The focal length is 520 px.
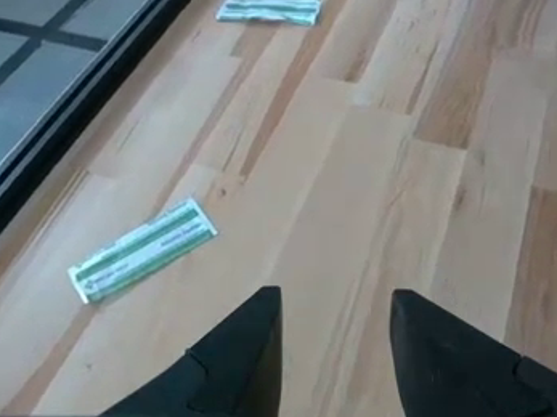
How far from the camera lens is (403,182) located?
339mm

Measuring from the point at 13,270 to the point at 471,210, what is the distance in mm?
291

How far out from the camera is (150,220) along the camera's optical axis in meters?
0.345

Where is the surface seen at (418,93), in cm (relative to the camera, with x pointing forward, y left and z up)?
(38.8, -10.5, 8.6)

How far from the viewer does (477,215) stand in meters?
0.317

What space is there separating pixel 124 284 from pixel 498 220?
0.231m

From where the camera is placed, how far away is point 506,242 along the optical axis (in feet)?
0.994

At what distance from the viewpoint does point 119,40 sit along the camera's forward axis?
43.9cm

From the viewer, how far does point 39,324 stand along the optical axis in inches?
12.08

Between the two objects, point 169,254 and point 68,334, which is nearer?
point 68,334

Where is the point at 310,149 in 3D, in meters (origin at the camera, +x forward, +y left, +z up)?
(0.365, -0.023, 0.041)

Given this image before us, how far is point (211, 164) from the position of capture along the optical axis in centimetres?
36.9

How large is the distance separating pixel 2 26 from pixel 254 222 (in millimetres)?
2358

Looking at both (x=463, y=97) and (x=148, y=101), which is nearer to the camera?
(x=463, y=97)

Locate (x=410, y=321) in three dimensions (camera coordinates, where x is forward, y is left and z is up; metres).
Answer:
(0.089, -0.023, -0.020)

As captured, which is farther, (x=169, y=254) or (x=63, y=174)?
(x=63, y=174)

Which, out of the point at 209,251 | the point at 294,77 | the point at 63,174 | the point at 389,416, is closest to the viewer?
the point at 389,416

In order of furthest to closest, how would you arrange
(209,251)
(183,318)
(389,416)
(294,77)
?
(294,77), (209,251), (183,318), (389,416)

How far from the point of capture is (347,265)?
30.7 cm

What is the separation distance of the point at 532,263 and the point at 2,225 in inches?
13.26

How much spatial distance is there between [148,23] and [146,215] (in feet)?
0.640

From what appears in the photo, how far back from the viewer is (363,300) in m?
0.292

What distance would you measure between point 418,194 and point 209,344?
0.275m
